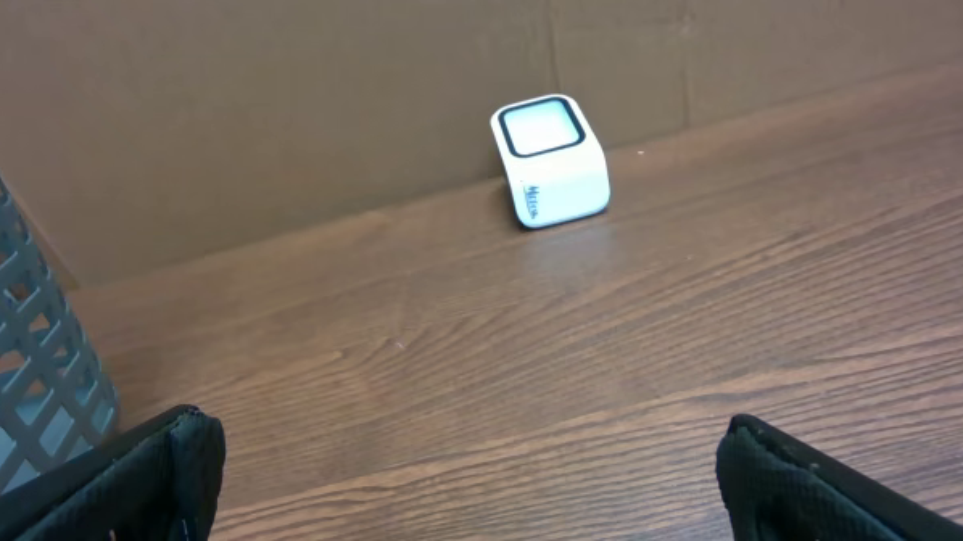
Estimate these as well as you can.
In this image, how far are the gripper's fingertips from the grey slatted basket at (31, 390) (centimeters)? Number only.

29.4

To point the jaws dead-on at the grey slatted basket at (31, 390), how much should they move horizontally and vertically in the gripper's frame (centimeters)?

23.0 to the left; 11.4 down

